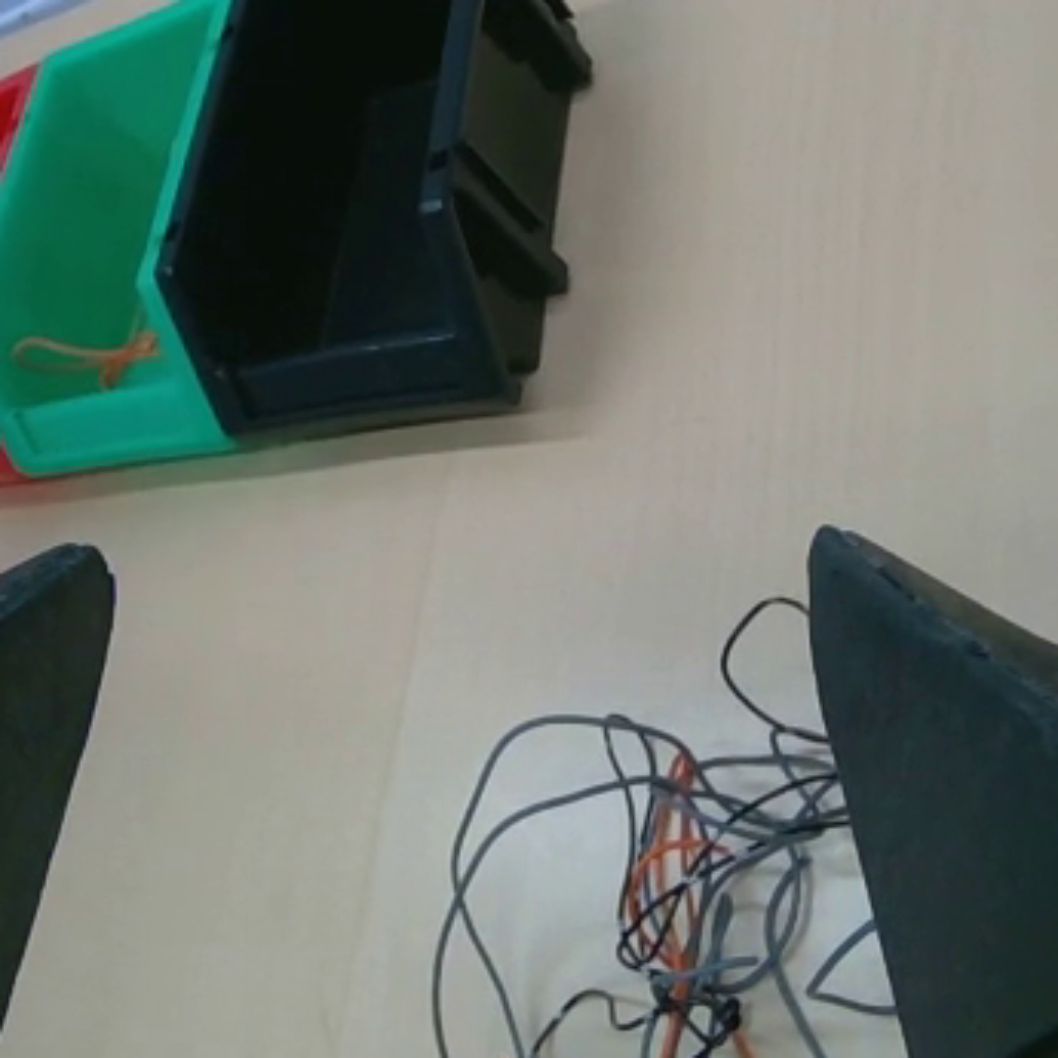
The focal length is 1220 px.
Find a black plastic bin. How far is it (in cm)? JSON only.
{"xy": [357, 274], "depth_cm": 47.3}
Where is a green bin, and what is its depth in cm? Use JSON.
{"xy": [72, 237], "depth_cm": 52.3}
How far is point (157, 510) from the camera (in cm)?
48.7
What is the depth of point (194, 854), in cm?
40.4
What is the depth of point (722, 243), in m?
0.390
